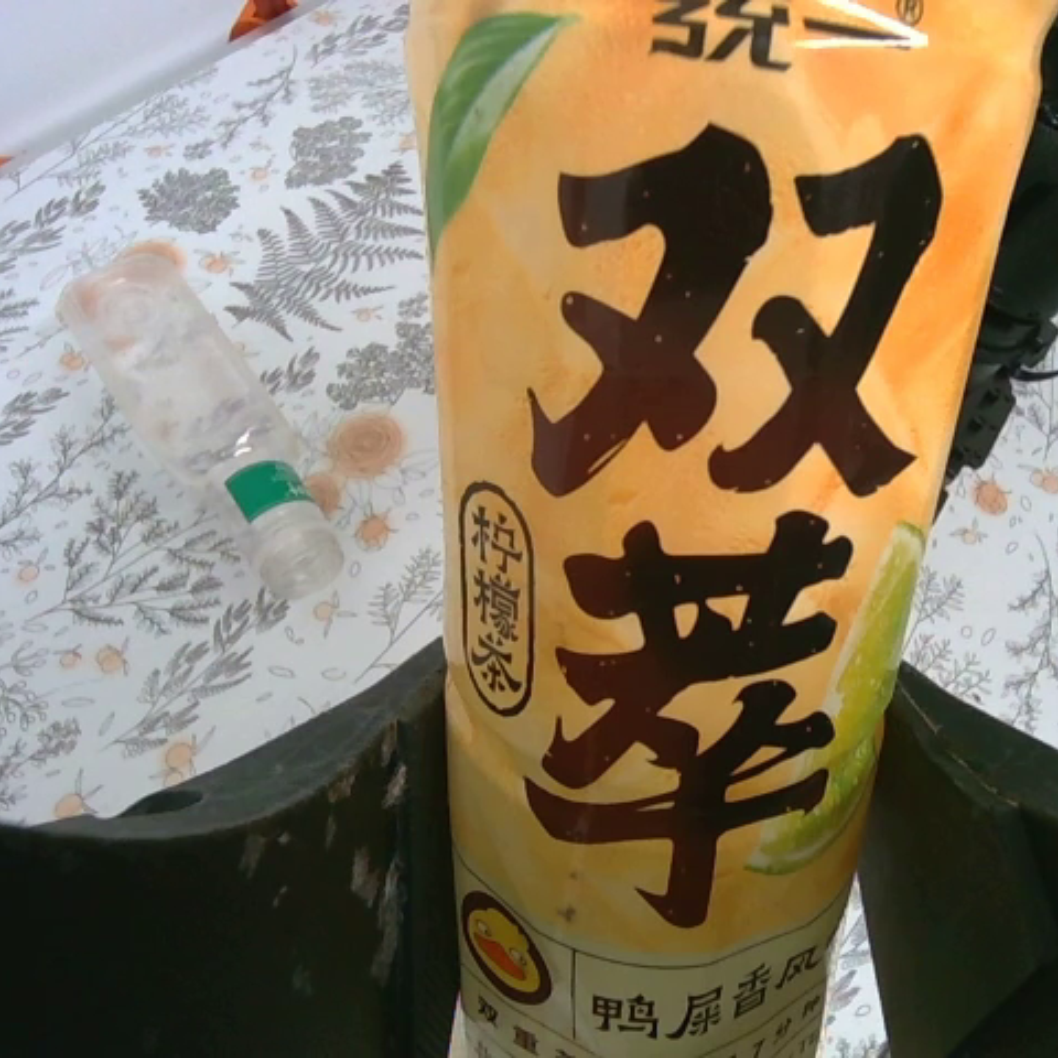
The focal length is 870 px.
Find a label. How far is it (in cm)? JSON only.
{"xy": [258, 486], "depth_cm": 39.9}
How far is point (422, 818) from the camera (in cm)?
10.1
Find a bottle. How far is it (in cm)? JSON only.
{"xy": [190, 397], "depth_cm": 47.0}
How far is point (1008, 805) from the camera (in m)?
0.07
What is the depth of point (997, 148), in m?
0.07
